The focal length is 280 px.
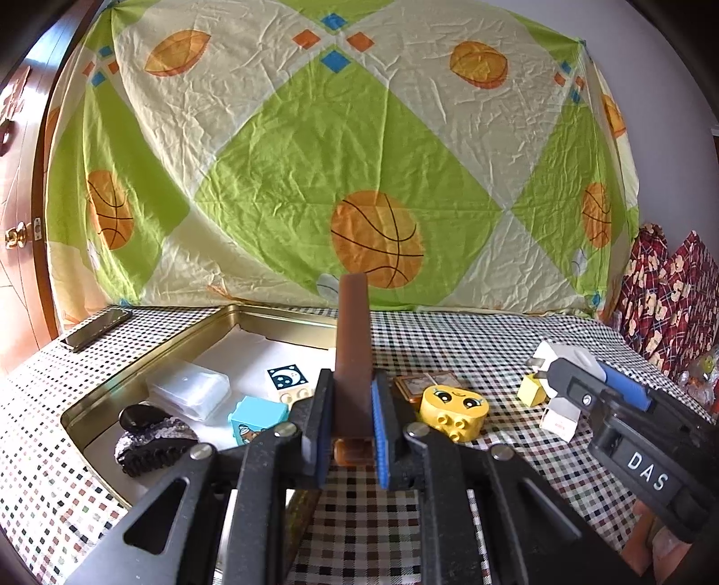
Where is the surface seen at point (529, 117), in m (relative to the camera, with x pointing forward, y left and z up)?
(0.356, -0.349, 0.372)

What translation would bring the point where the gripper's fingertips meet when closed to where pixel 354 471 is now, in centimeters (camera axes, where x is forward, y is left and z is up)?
(5.2, -0.2, -9.0)

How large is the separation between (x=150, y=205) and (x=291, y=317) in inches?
13.38

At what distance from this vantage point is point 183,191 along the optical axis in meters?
0.374

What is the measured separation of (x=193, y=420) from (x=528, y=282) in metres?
0.592

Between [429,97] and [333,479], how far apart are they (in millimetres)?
521

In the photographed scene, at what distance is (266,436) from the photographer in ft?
0.247

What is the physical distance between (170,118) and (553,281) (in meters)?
0.808

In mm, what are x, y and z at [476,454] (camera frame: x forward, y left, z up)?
(70, -39, -46)

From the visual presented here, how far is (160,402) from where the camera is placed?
0.207 m

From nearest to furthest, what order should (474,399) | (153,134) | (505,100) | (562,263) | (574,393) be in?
(574,393)
(474,399)
(153,134)
(505,100)
(562,263)

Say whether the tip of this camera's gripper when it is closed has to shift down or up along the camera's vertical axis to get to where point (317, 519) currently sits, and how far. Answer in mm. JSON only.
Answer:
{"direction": "down", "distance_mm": 104}

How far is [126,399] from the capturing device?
182 mm

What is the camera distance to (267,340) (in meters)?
0.358

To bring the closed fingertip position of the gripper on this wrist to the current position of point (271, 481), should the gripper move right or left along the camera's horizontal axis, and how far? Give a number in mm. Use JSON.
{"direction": "left", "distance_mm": 20}

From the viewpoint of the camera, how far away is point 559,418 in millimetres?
192

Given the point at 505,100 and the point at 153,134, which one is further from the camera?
the point at 505,100

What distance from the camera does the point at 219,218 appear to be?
0.400 metres

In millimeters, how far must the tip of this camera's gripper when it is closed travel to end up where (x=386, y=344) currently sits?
256

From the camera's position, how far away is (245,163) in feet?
1.179

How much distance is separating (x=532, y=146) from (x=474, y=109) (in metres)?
0.142

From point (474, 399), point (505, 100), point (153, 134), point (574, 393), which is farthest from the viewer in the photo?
point (505, 100)

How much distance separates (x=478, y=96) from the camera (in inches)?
13.48

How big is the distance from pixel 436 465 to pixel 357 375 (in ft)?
0.186

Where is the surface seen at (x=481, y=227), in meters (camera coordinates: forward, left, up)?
(0.430, -0.229, 0.141)

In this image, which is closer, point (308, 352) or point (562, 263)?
point (308, 352)

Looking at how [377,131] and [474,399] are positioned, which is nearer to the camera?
[474,399]
